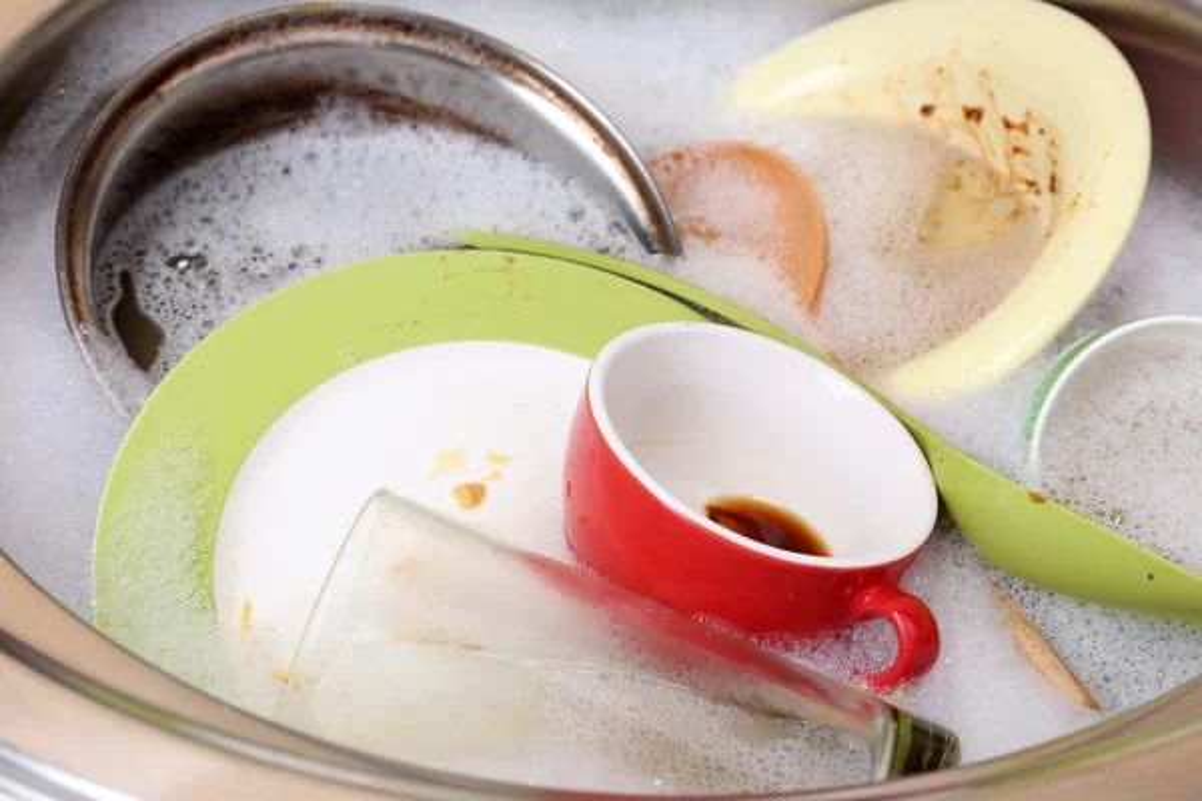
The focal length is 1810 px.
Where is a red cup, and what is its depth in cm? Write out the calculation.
Position in the image: (760, 451)
Opposite edges: (583, 395), (936, 627)
Apparent size = √((936 − 583)² + (627 − 395)²) = 422 px
Physical size ≈ 10.8 cm
Distance from the camera = focal length × physical size ÷ apparent size = 1810 × 10.8 ÷ 422 = 46.3 cm
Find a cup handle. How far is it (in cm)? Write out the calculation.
Position in the image: (906, 631)
Opposite edges: (882, 585), (916, 677)
Apparent size = √((916 − 882)² + (677 − 585)²) = 98 px
Physical size ≈ 2.3 cm
Distance from the camera = focal length × physical size ÷ apparent size = 1810 × 2.3 ÷ 98 = 42.5 cm
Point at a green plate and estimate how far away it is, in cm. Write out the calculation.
Position in the image: (275, 377)
Opposite edges: (95, 563), (539, 257)
Apparent size = √((539 − 95)² + (563 − 257)²) = 539 px
Physical size ≈ 14.1 cm
Distance from the camera = focal length × physical size ÷ apparent size = 1810 × 14.1 ÷ 539 = 47.3 cm
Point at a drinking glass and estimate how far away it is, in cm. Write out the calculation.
Position in the image: (565, 677)
Opposite edges: (313, 617), (950, 761)
Apparent size = √((950 − 313)² + (761 − 617)²) = 653 px
Physical size ≈ 14.4 cm
Distance from the camera = focal length × physical size ÷ apparent size = 1810 × 14.4 ÷ 653 = 39.9 cm
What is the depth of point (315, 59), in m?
0.54
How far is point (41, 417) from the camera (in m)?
0.47
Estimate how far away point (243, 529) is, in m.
0.46
